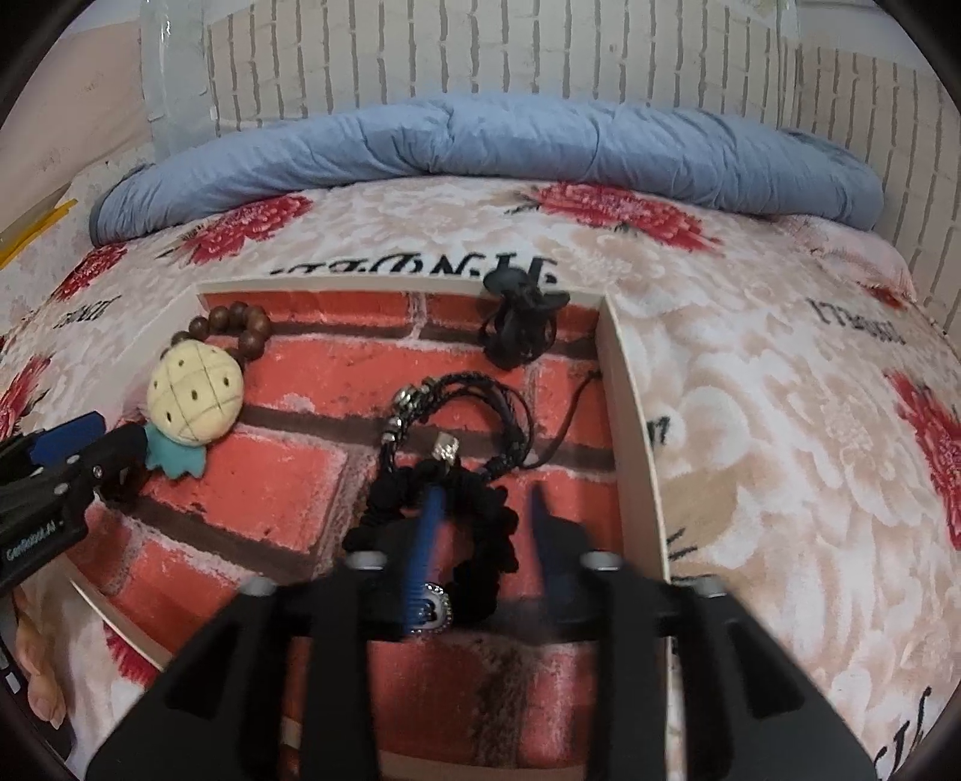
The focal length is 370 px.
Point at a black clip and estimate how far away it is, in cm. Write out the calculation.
Position in the image: (519, 328)
Endpoints: (498, 366), (531, 277)
Size in pixels = √((531 − 498)² + (366 − 277)²) = 95 px
Real size ≈ 5.3 cm
Distance from the camera = focal length × real size / size in pixels = 370 × 5.3 / 95 = 20.6 cm
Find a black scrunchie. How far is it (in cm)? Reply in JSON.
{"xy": [480, 517], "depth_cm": 12.9}
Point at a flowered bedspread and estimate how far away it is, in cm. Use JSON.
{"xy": [780, 421], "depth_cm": 17.4}
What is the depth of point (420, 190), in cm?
48.1
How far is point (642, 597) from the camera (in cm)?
6.3
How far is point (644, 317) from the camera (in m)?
0.25
